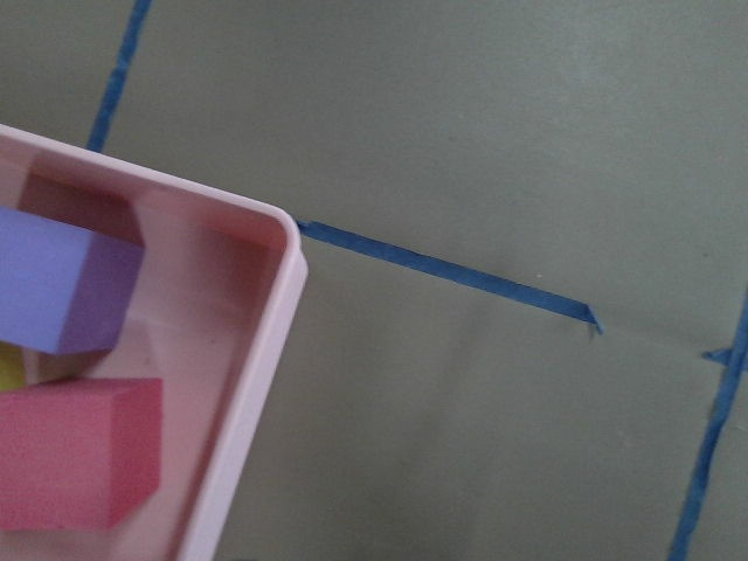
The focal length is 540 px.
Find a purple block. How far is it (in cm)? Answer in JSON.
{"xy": [68, 277], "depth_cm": 25.9}
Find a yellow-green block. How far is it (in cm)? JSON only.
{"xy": [12, 359], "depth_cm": 30.6}
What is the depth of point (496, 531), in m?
0.31
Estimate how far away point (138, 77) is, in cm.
32.6
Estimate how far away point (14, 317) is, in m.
0.26
